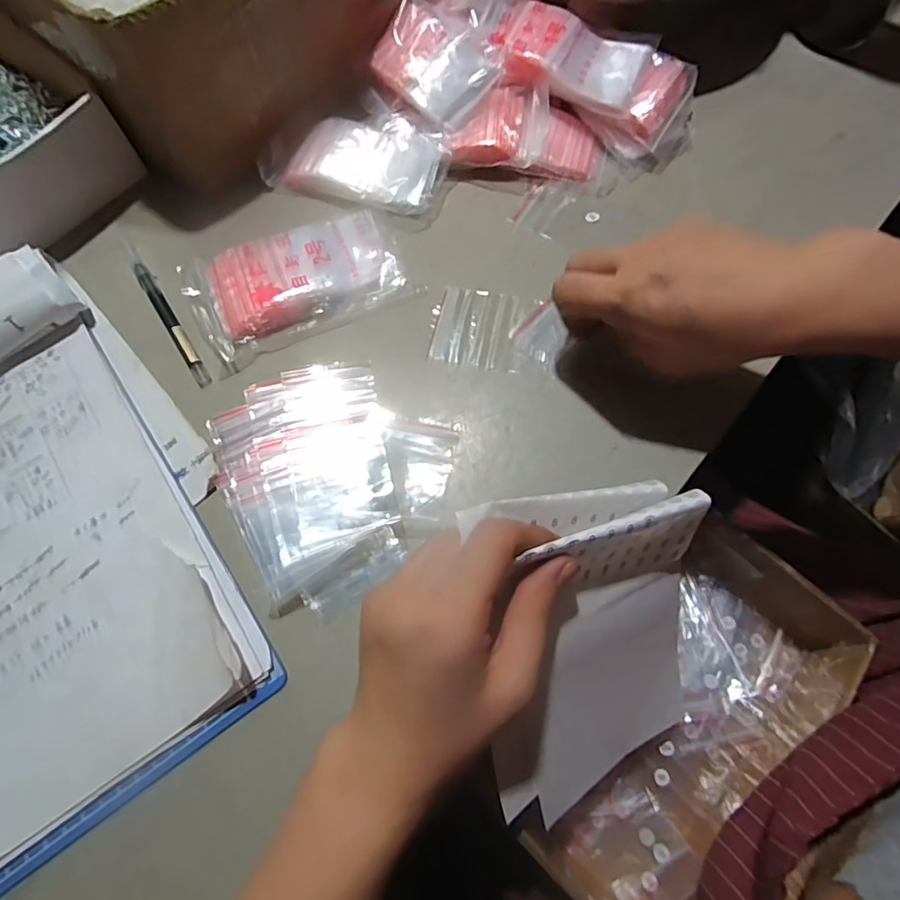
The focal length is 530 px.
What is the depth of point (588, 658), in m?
0.281
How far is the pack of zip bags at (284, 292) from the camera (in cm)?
37.3
